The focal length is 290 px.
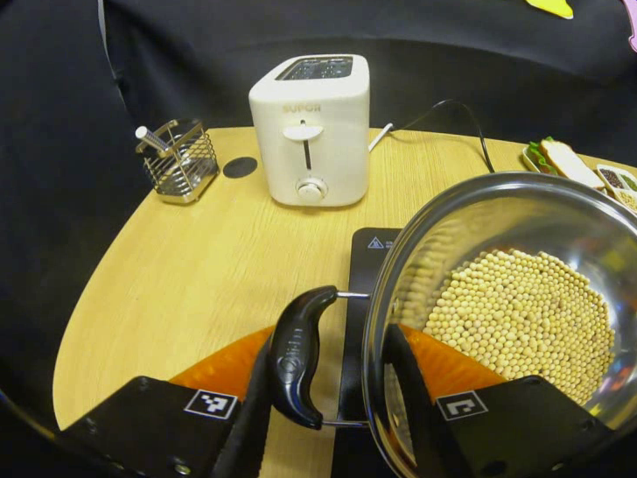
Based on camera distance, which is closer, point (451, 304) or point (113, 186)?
point (451, 304)

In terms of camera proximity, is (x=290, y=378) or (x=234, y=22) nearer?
(x=290, y=378)

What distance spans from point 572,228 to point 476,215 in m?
0.110

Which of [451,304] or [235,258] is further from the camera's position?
[235,258]

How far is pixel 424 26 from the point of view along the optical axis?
0.327 meters

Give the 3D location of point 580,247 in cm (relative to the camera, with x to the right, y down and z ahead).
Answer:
(23.5, 1.7, 17.0)

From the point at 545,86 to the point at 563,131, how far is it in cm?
15.2

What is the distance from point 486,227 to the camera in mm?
184

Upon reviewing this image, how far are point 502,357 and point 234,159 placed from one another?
1.374 ft

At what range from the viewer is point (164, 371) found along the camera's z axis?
19.2 centimetres

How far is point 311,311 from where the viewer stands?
0.132m

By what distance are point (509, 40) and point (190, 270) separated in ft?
2.212

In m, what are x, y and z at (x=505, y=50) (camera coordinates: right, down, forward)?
(0.351, -0.404, 0.323)

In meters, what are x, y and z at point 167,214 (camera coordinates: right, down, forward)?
(-0.193, -0.030, 0.318)

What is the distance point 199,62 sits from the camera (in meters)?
0.408

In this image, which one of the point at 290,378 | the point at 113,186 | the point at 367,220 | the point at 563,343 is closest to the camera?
the point at 290,378

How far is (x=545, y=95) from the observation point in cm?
37.3

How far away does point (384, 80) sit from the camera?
0.426m

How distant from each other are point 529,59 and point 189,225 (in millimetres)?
686

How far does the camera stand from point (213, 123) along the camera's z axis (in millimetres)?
526

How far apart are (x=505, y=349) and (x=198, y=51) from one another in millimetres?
662

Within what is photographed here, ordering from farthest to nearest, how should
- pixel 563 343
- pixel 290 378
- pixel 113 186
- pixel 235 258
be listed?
pixel 113 186, pixel 235 258, pixel 563 343, pixel 290 378

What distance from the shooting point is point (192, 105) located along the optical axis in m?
0.491
